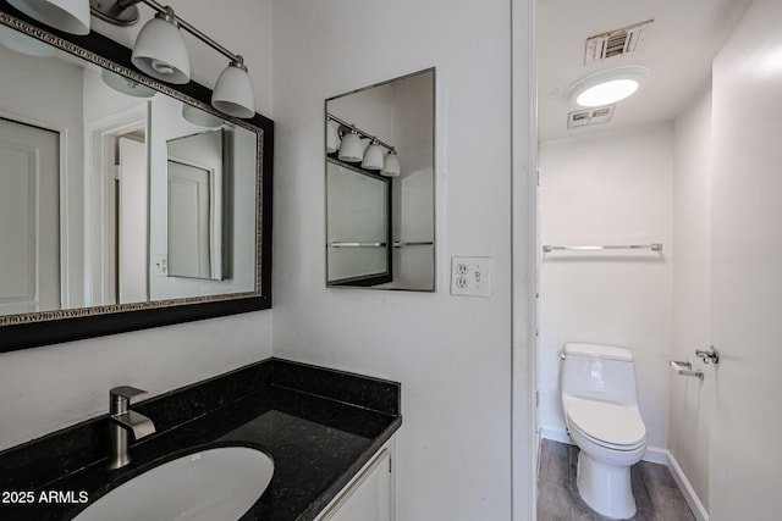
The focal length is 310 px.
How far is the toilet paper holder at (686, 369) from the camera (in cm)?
148.7
